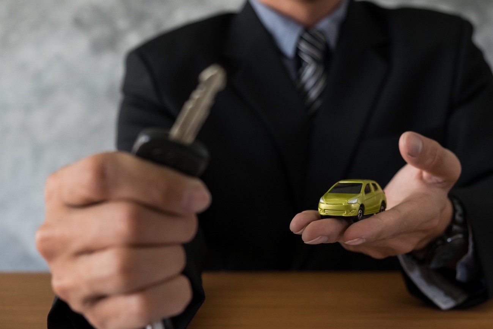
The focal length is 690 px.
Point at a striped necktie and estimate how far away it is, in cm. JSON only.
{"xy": [312, 68], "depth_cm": 78.2}
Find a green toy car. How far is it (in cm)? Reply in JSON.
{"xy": [353, 199], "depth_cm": 47.3}
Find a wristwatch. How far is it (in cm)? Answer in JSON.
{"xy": [446, 241], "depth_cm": 56.8}
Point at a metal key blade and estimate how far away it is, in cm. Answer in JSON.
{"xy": [198, 104], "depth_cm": 34.4}
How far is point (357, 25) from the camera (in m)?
0.79
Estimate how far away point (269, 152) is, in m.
0.73
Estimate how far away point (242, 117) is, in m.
0.75
